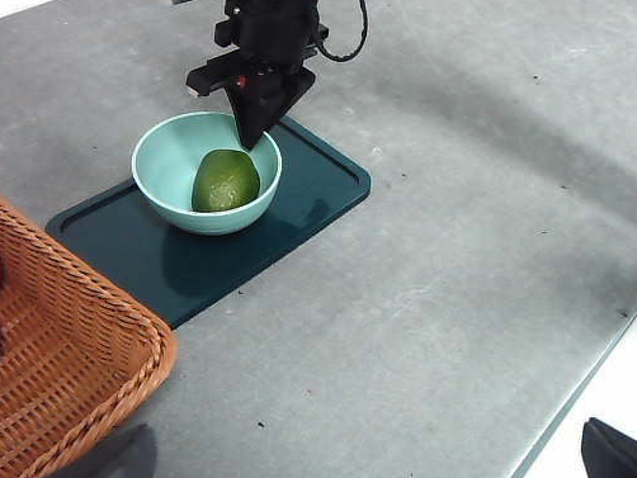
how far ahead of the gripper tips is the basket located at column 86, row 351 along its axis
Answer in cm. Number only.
28.1

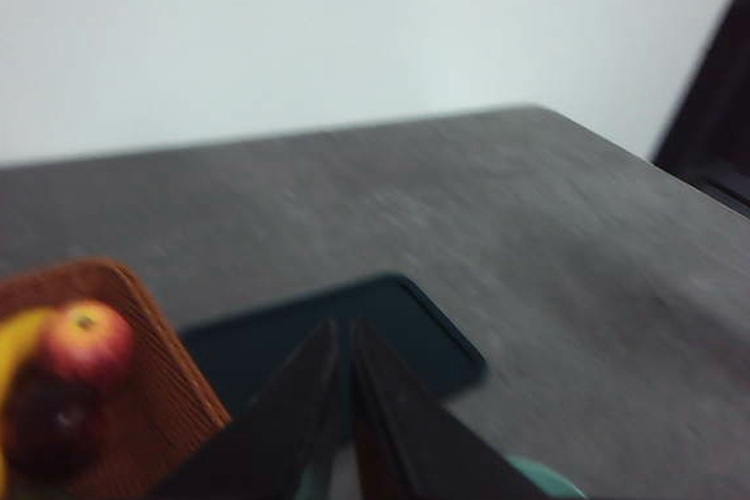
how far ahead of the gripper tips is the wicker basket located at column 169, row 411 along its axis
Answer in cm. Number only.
24.9

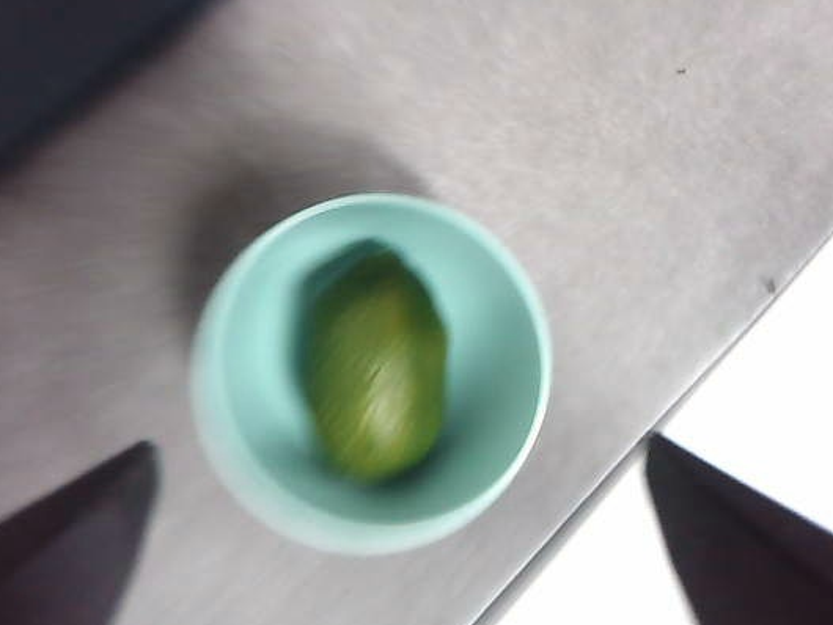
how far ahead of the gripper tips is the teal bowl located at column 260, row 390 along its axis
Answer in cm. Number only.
13.6

